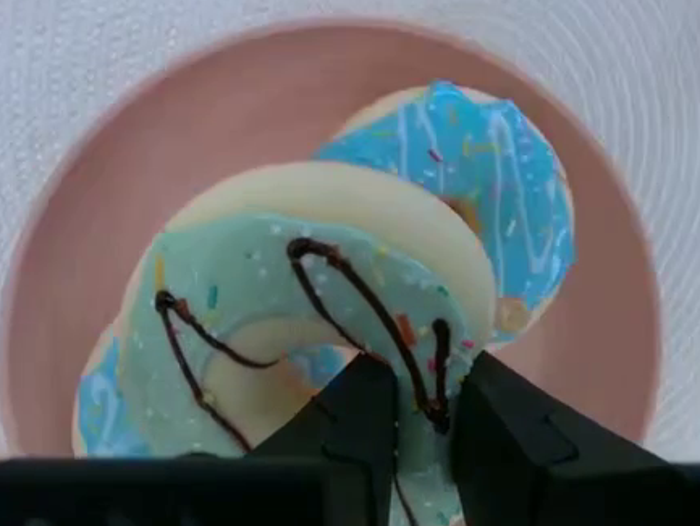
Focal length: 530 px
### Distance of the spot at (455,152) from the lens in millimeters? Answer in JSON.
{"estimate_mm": 143}

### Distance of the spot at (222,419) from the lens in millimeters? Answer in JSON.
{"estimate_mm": 100}

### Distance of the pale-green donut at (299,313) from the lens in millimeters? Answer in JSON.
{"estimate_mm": 88}

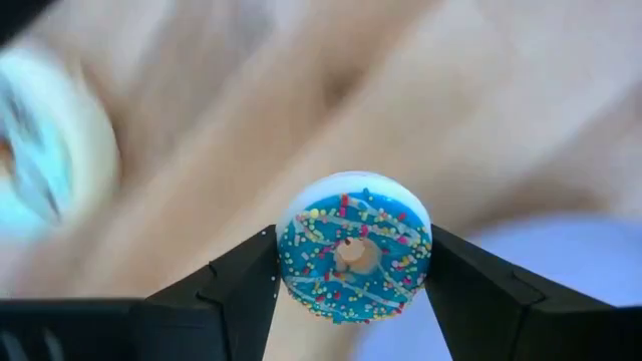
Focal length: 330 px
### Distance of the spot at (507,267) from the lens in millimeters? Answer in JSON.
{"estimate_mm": 73}

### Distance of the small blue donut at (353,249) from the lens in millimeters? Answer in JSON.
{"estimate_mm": 91}

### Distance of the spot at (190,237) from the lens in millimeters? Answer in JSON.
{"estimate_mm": 173}

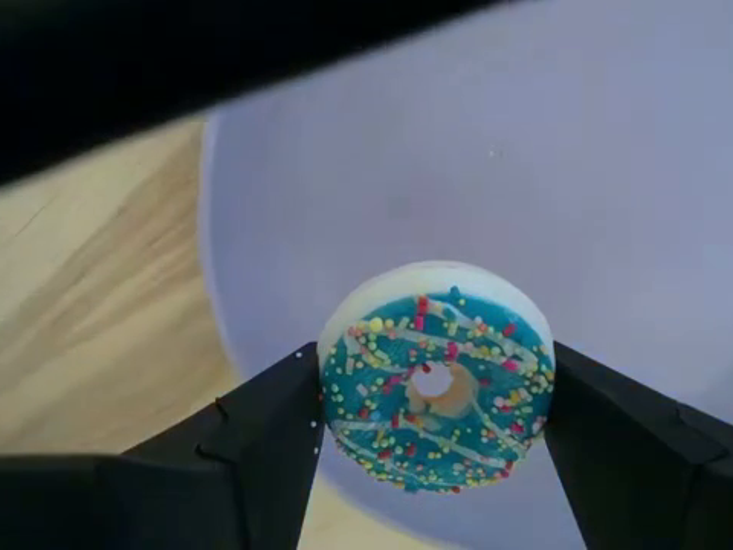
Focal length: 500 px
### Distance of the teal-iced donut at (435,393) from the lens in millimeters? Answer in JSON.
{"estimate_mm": 90}

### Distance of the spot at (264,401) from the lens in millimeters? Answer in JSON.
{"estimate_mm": 75}

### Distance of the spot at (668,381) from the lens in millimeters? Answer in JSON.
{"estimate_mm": 141}

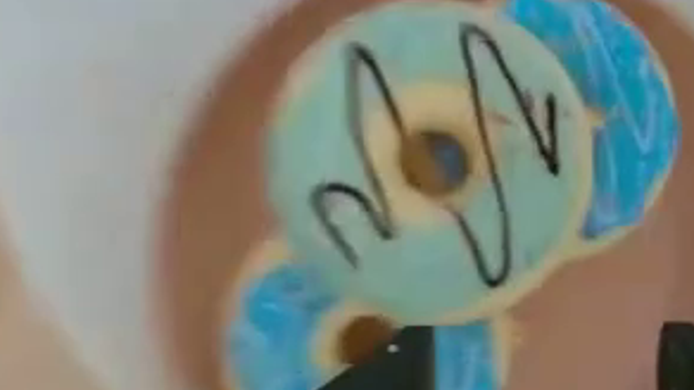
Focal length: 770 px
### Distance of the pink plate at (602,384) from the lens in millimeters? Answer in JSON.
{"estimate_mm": 238}

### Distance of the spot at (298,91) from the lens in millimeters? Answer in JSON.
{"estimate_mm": 186}

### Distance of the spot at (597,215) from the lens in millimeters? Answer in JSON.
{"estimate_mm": 212}

